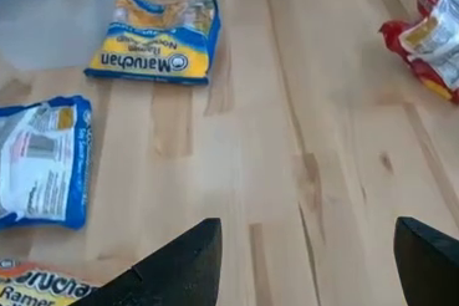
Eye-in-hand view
In the image from the wrist camera, what shift lines the gripper up on the crinkly red-and-yellow packet located at column 15, row 291? In mm, please. Return JSON. Use signs: + is right and up.

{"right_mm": -185, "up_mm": -113}

How far forward is the blue-yellow packet located at column 159, row 44, measured from the fingertips along where the gripper points? In mm, please. Return JSON.

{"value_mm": 341}

90 millimetres forward along the gripper axis — would that still leave it short of the crinkly red-and-yellow packet located at column 15, row 291? Return JSON.

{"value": true}

Where's the blue-yellow packet located at column 159, row 44 relative to the claw, left or right? Return JSON.

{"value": "left"}

